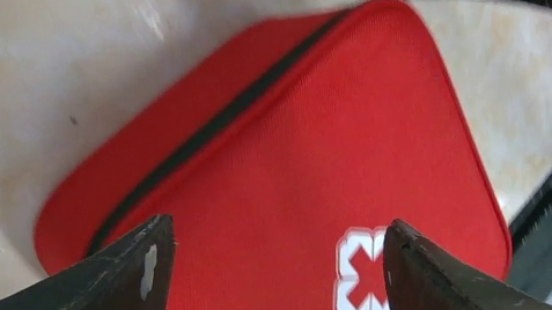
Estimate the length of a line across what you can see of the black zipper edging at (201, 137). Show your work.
Real span ≈ 14.7 cm
Edges: (88, 245), (322, 23)
Span in the image = √((322 − 88)² + (245 − 23)²) = 323 px
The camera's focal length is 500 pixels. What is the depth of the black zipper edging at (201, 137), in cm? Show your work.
Distance from the camera = focal length × real span / span in the image = 500 × 14.7 / 323 = 22.8 cm
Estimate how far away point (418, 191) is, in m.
0.289
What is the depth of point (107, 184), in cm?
23.0
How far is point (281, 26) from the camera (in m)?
0.276
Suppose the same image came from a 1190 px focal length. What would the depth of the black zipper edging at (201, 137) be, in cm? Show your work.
Distance from the camera = focal length × real span / span in the image = 1190 × 14.7 / 323 = 54.2 cm
